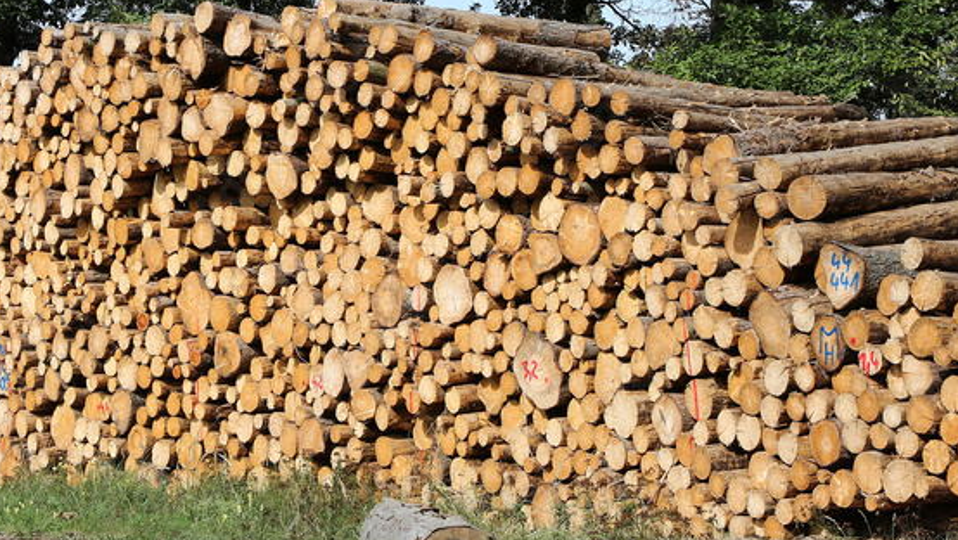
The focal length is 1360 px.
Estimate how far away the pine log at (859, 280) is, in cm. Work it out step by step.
Endpoints: (814, 271), (901, 271)
Physical span ~ 38.5 cm
Span in the image = 901 - 814 = 87 px
Distance = focal length * physical span / span in the image = 1360 * 38.5 / 87 = 601.8 cm
